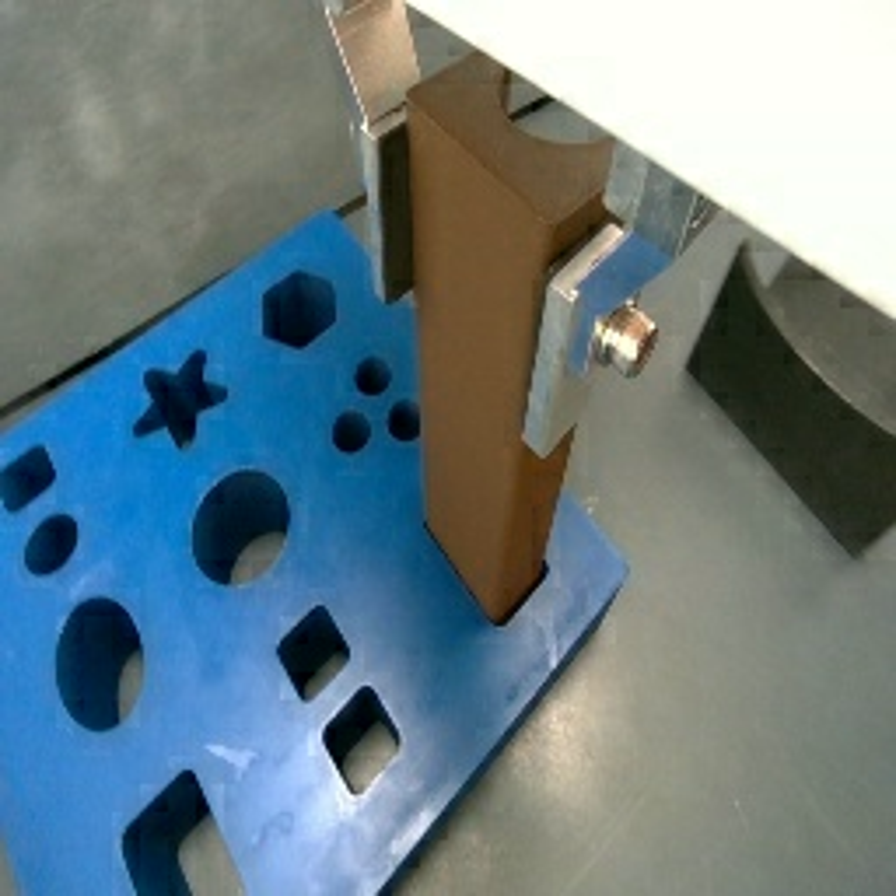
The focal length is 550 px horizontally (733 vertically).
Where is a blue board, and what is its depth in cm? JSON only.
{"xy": [281, 397], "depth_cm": 26.8}
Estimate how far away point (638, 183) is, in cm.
9.3
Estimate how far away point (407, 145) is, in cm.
13.4
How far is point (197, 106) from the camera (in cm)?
34.3
